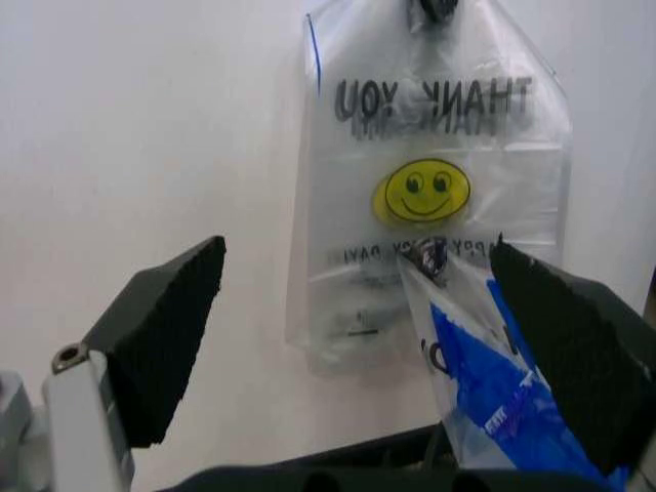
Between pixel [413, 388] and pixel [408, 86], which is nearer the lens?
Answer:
Pixel [408, 86] is nearer the lens.
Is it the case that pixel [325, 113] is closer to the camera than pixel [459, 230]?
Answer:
Yes
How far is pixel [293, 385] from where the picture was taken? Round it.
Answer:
Maybe 49 cm.
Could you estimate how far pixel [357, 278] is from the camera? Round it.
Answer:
42 cm, roughly.
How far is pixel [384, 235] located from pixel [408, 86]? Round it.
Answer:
It comes to 14 cm.
